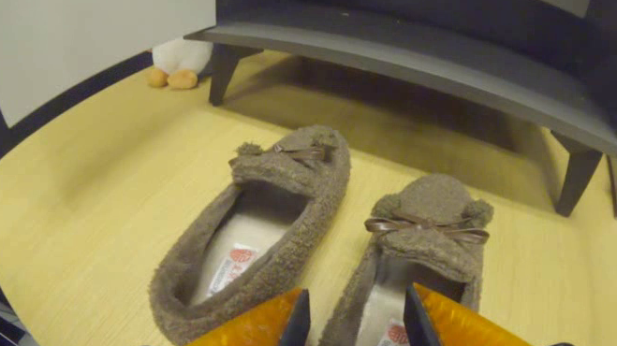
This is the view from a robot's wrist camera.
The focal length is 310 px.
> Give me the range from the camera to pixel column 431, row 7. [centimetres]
The depth is 47.8 centimetres.
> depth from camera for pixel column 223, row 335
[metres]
I'd say 0.099 metres.
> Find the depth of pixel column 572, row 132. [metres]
That's 0.218 metres.
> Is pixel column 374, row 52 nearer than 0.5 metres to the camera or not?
yes
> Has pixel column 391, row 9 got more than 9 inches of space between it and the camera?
yes
